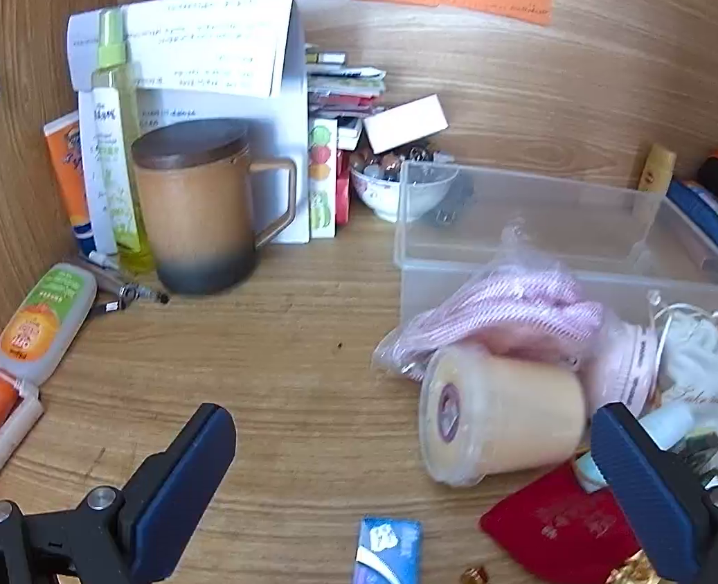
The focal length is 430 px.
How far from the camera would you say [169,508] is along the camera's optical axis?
0.236ft

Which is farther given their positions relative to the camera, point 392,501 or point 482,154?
point 482,154

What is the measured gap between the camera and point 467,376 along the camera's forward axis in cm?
16.9

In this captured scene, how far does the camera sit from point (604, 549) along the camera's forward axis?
13.9 centimetres

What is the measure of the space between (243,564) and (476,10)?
485 millimetres

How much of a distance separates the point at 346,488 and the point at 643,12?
1.788 feet

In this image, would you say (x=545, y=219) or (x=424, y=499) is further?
(x=545, y=219)

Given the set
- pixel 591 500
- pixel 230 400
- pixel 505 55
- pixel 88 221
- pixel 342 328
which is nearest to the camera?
pixel 591 500

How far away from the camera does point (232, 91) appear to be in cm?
25.4

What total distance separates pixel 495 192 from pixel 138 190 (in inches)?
11.47

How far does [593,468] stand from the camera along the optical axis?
0.177 metres

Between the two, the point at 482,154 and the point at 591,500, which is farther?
the point at 482,154

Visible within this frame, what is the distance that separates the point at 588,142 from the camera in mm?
432

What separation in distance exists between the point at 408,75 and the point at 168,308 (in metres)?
0.323

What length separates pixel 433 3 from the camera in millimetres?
352

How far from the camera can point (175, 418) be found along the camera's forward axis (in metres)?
0.224

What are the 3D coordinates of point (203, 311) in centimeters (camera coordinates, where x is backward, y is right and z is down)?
(-30.0, -11.5, 1.4)

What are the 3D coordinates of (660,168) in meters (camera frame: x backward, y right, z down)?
(-0.398, 0.354, -0.149)

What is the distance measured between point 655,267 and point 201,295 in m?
0.407

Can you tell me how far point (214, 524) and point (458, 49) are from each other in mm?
451

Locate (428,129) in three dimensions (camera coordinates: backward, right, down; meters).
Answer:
(-0.363, 0.060, -0.148)

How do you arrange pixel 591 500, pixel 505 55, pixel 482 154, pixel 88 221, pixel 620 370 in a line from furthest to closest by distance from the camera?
pixel 482 154, pixel 505 55, pixel 88 221, pixel 620 370, pixel 591 500

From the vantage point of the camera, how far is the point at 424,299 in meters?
0.239
